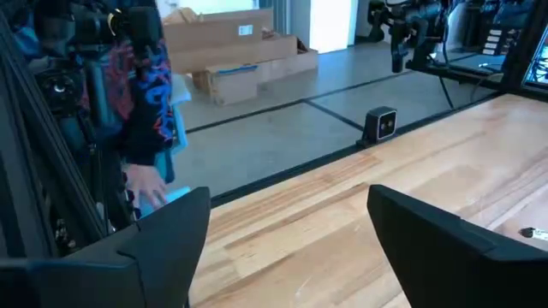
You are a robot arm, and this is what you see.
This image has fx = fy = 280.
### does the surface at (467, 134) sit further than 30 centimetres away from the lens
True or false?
True

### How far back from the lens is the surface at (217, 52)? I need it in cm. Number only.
265.5

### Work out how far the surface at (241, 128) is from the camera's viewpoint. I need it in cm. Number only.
230.9

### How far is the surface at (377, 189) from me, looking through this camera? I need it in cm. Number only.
10.2

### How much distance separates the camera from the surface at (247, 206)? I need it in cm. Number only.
38.1

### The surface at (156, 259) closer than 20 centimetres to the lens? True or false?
True

